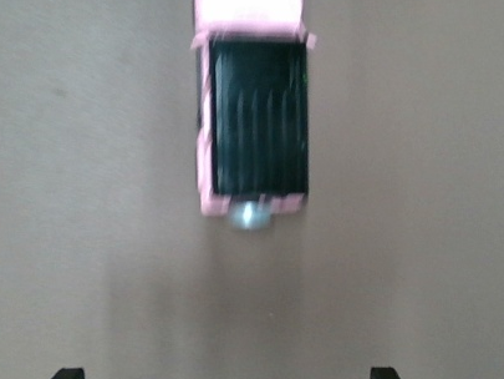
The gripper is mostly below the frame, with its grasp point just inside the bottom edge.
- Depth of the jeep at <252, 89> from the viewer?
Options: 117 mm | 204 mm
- 204 mm
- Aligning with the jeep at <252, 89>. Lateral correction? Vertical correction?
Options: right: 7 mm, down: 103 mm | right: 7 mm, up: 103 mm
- right: 7 mm, up: 103 mm
